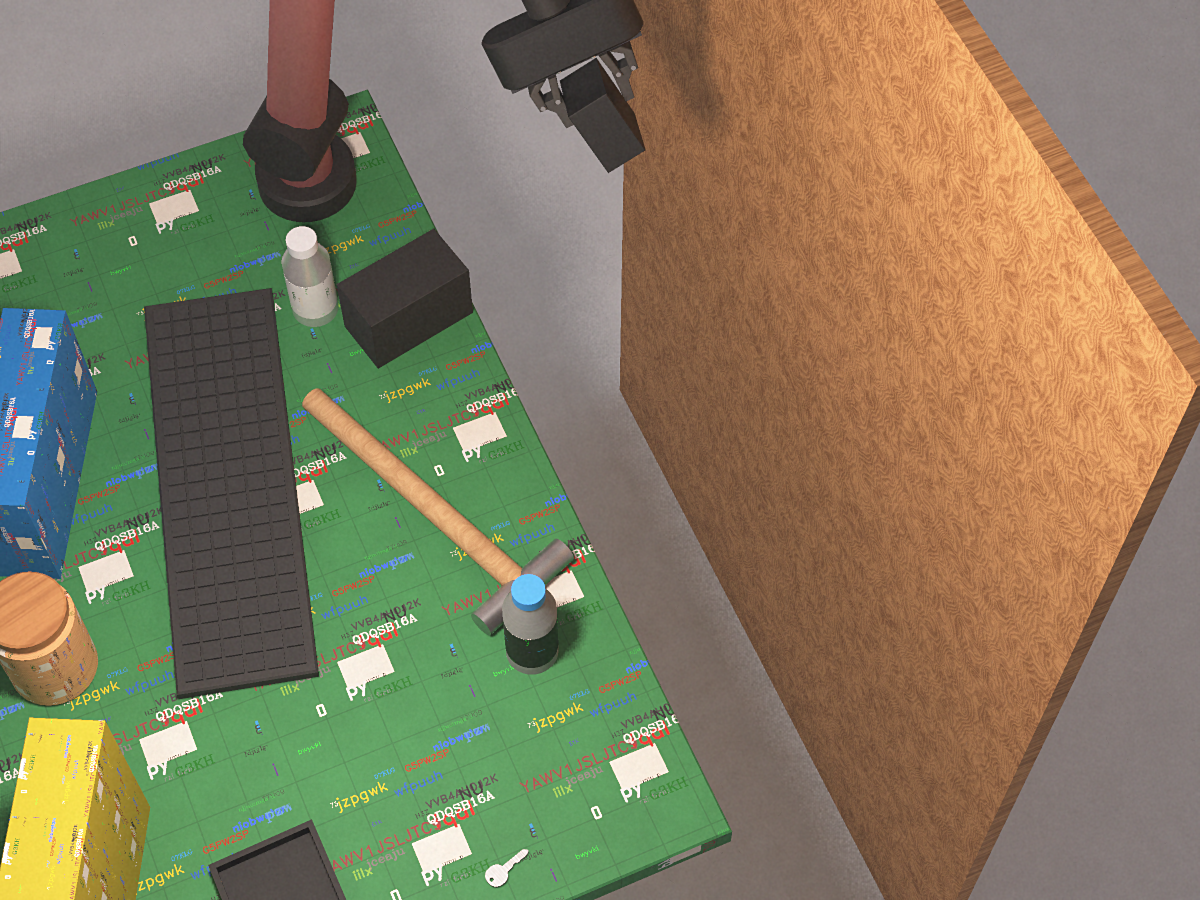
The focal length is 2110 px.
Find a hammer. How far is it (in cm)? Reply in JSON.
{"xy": [439, 511], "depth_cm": 201.1}
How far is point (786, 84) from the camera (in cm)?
199.0
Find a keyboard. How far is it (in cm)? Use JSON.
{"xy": [228, 496], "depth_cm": 203.1}
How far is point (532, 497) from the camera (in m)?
2.047
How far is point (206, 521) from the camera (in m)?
2.014
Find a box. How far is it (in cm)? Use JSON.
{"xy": [40, 437], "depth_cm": 191.6}
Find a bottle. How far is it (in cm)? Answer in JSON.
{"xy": [530, 626], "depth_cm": 187.1}
